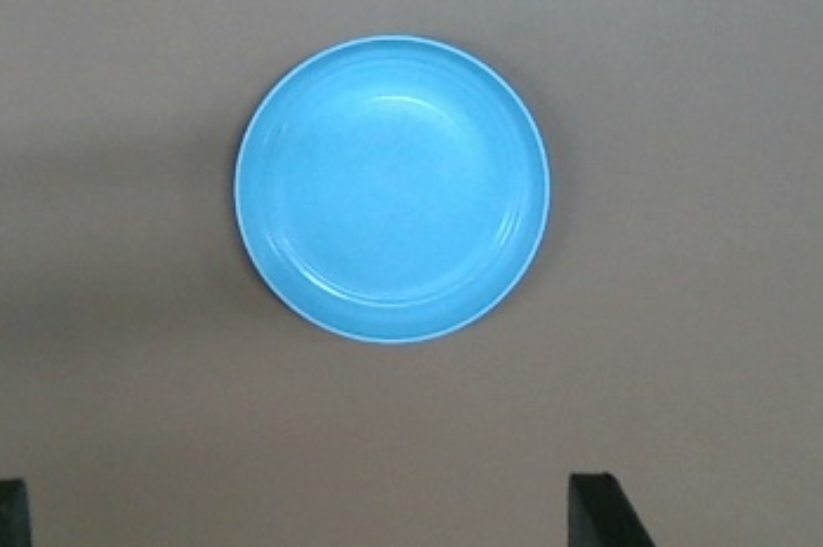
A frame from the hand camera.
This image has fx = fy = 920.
Q: In the photo, does the blue plate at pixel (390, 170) appear to the left of the hand?
A: No.
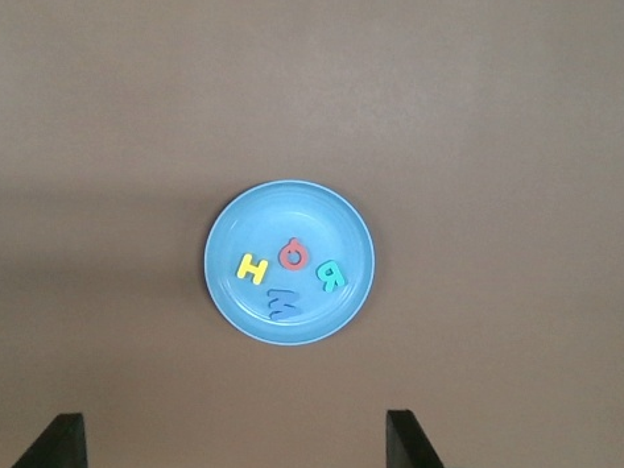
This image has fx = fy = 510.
Q: In the photo, does the blue plate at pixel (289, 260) appear to the left of the hand?
A: No.
